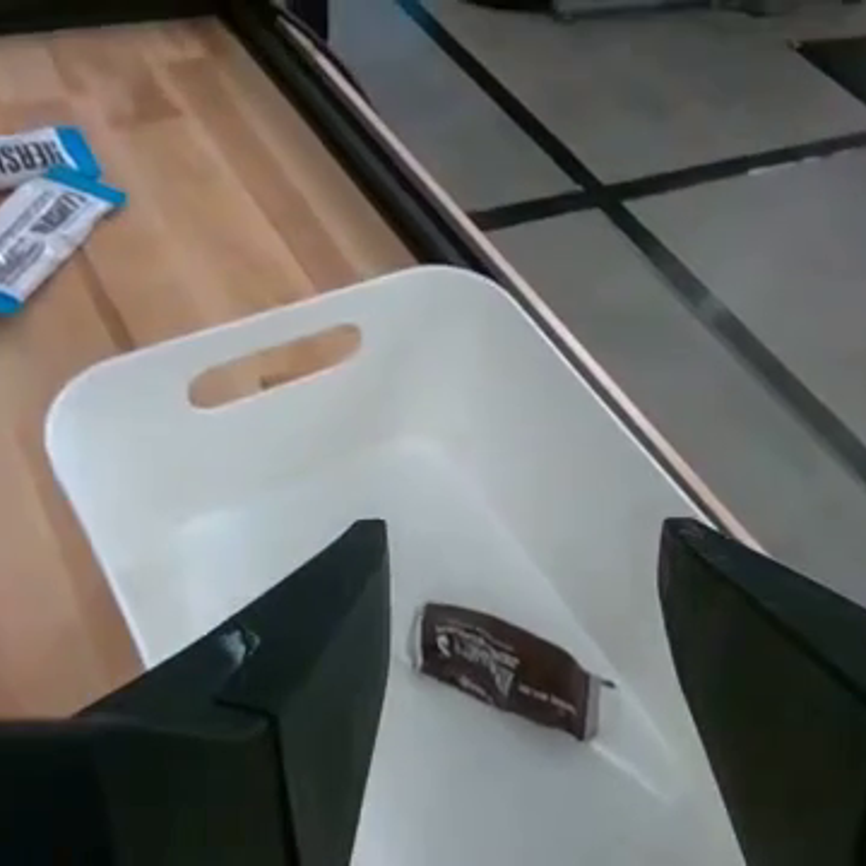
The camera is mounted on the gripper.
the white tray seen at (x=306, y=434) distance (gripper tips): 7 inches
